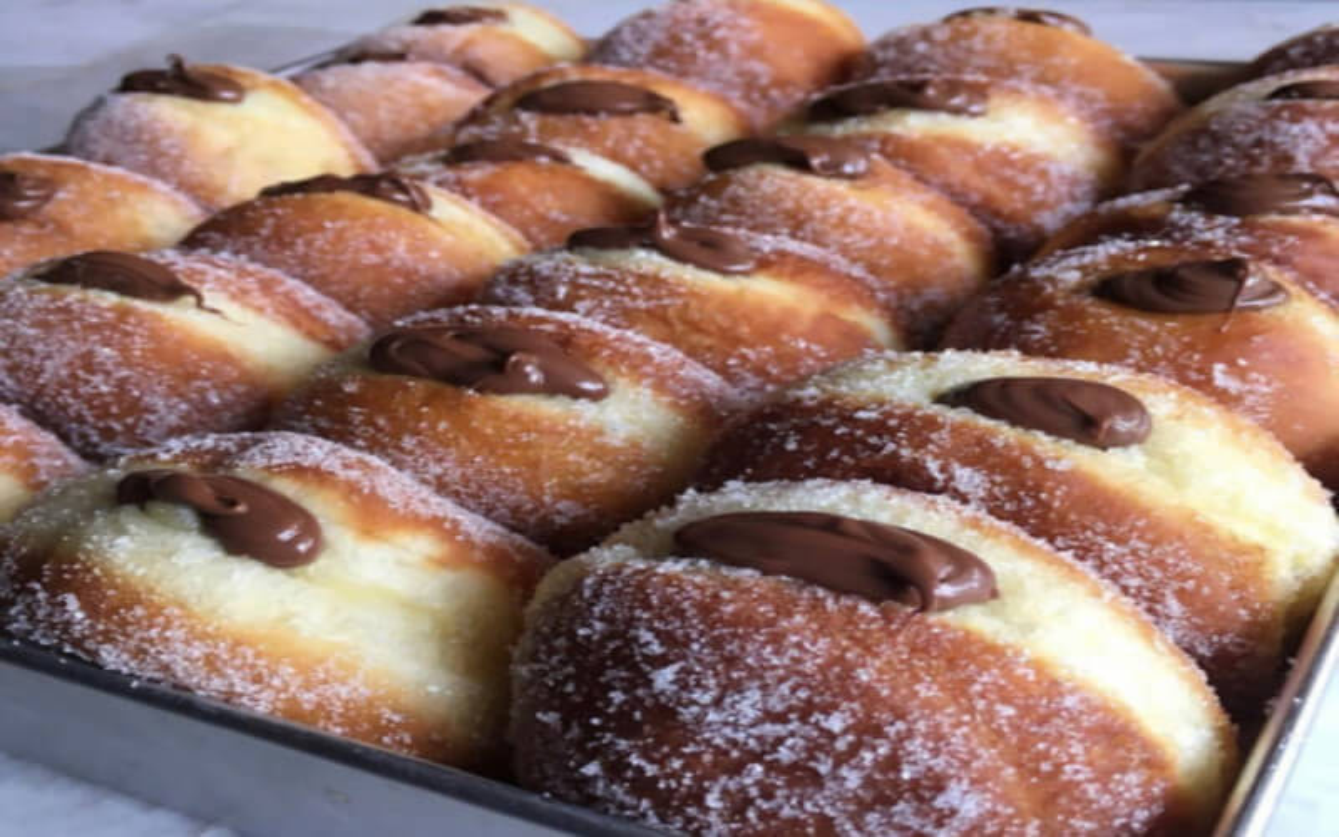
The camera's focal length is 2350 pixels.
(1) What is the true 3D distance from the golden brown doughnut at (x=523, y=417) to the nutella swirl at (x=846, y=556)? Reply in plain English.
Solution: That's roughly 9.5 centimetres.
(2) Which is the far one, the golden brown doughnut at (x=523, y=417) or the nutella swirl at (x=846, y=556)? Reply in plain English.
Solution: The more distant is the golden brown doughnut.
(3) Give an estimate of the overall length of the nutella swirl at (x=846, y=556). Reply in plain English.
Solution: 4.8 centimetres.
